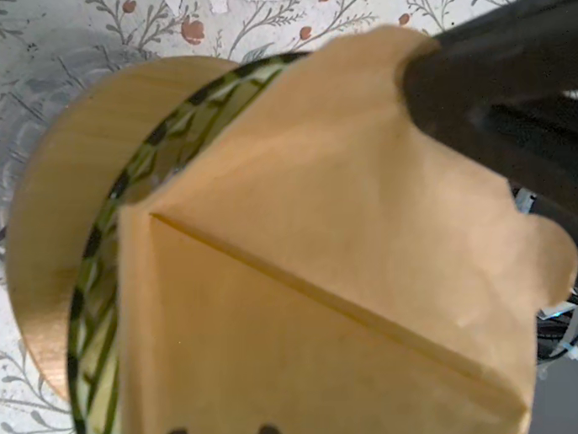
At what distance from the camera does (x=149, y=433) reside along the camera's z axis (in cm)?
9.8

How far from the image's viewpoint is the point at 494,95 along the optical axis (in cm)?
10.0

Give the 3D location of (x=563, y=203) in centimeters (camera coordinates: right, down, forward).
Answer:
(4.7, -0.3, 10.6)

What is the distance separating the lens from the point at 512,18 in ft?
0.339

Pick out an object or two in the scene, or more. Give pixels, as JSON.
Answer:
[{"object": "coffee filter", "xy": [331, 297]}]

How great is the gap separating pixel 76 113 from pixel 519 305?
0.365ft

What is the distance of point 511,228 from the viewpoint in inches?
5.21

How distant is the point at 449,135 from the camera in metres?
0.114

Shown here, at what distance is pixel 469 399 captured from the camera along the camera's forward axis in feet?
0.440

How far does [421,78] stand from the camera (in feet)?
0.359

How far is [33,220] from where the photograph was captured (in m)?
0.132

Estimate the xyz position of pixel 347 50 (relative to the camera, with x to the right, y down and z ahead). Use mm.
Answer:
(11, -30, 106)

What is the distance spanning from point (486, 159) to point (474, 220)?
2.1 centimetres

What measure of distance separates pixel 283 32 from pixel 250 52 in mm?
22
